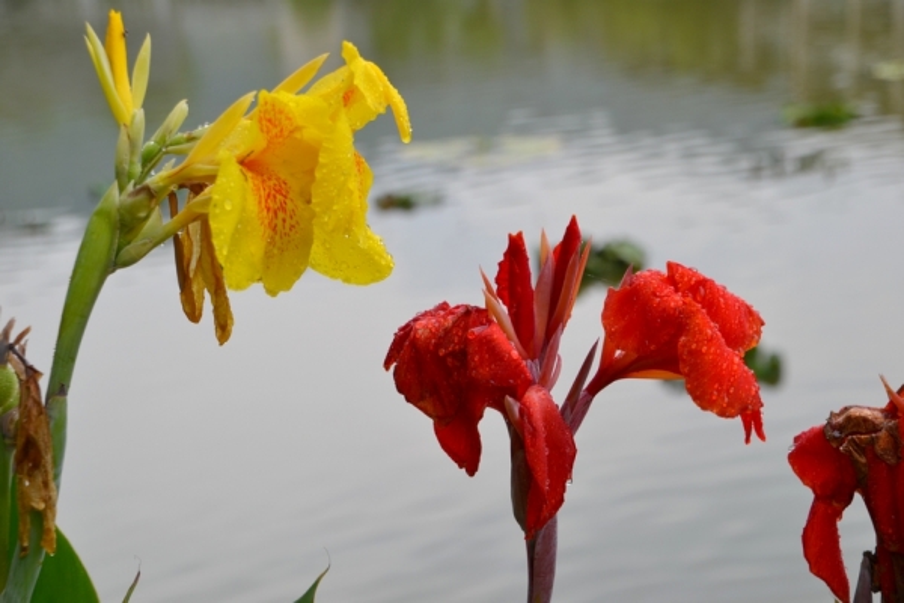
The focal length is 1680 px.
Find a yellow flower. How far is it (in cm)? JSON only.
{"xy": [300, 181], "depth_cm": 76.1}
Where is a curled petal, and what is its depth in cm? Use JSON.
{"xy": [345, 214], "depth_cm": 74.8}
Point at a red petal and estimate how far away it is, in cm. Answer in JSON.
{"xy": [457, 374], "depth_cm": 73.6}
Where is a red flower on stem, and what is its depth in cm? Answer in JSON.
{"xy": [500, 373], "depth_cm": 71.3}
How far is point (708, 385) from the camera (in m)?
0.706
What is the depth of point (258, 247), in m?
0.746
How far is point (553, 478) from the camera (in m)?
0.707
